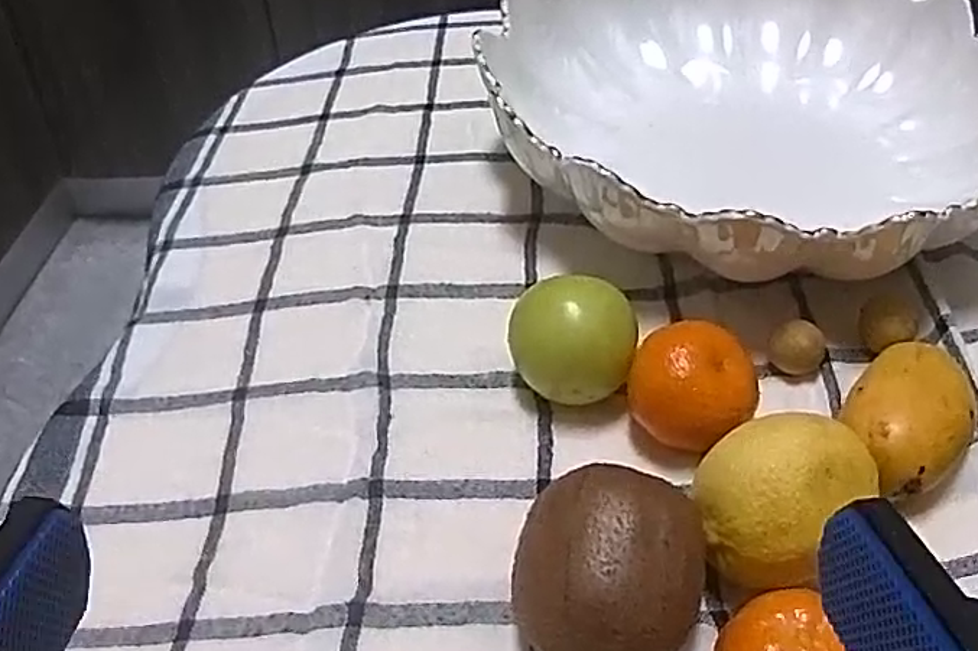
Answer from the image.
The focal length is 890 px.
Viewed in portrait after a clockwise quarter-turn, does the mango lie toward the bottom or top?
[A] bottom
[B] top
A

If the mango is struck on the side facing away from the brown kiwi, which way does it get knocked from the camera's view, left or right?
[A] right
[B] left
B

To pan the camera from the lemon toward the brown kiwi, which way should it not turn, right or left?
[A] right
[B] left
A

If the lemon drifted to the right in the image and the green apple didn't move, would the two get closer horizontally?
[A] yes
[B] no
B

